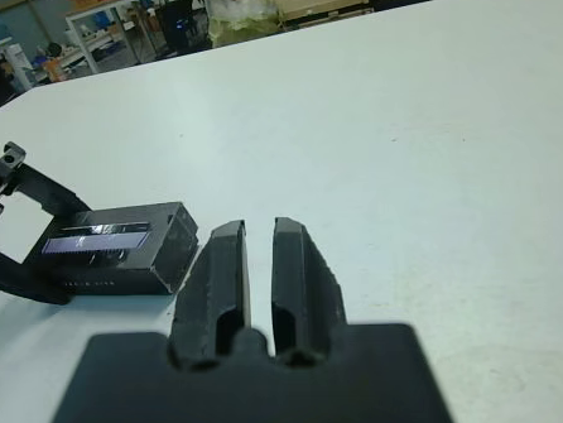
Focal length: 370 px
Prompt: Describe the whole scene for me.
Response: A pair of black gripper fingers points out over a large white table. To the left, another dark gripper is around a small dark box with a pale purplish strip on it. Past the far edge of the table is a cluttered room with furniture and assorted items on the floor.

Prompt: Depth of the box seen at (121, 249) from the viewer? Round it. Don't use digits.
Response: twenty-three centimetres

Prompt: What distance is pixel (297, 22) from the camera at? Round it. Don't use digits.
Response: two hundred sixty-five centimetres

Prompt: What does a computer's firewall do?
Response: Blocks unwanted network traffic.

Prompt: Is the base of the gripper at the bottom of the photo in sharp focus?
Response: No, it's blurry.

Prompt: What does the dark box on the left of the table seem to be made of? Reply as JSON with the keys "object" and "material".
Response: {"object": "dark box", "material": "cardboard"}

